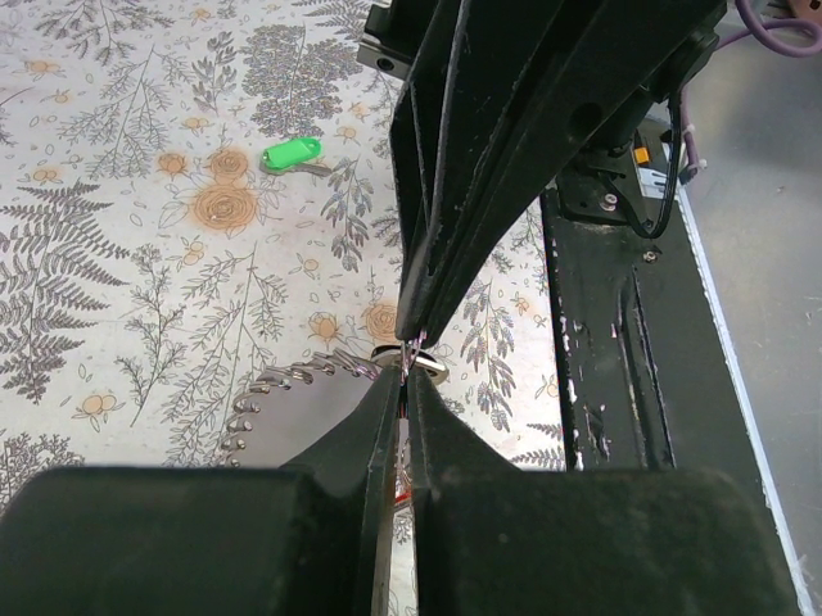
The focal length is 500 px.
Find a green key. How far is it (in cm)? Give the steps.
Location: (280, 157)
Opposite edges: (264, 163), (320, 144)
Size in the image = √((320 - 264)² + (163 - 144)²) = 59 px
True size ≈ 4.7 cm
Distance from the camera = focal length · true size / size in the image = 500 · 4.7 / 59 = 39.8 cm
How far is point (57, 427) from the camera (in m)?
0.26
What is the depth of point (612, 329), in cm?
34.5
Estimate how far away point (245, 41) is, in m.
0.44
